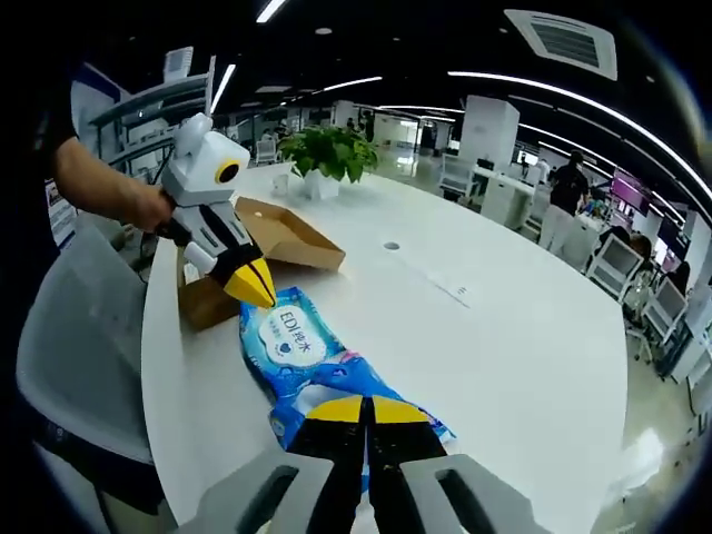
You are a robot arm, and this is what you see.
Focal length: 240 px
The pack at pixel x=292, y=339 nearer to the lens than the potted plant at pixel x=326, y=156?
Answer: Yes.
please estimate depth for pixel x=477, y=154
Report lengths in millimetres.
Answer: 4313 millimetres.
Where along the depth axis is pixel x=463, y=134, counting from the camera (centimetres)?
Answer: 432.4 centimetres.
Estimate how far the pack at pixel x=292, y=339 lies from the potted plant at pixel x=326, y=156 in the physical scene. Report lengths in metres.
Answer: 0.670 metres.
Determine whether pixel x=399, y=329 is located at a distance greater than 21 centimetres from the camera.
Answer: Yes.
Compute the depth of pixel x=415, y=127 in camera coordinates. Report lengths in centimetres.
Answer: 512.2 centimetres.
